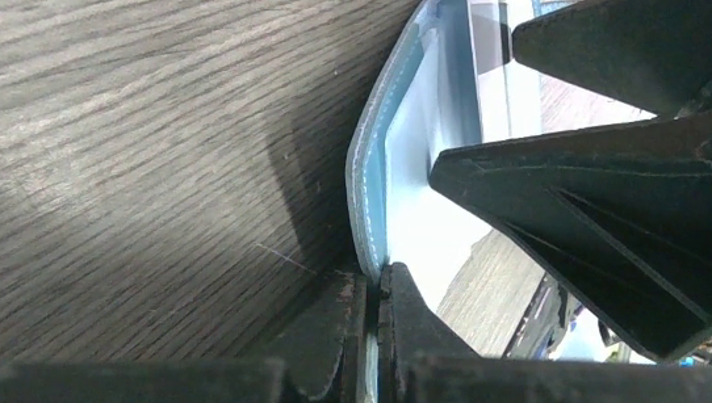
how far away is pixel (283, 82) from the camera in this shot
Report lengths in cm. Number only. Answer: 11.4
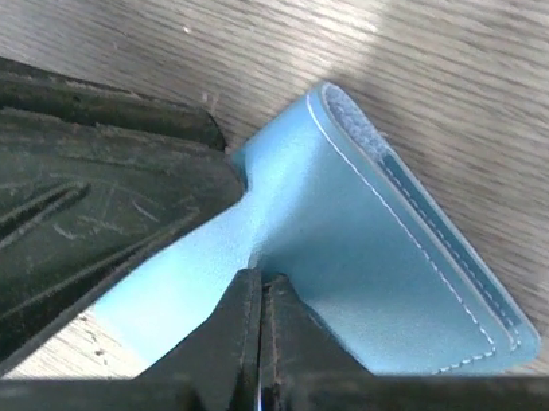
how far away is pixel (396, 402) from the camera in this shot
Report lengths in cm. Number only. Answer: 3.3
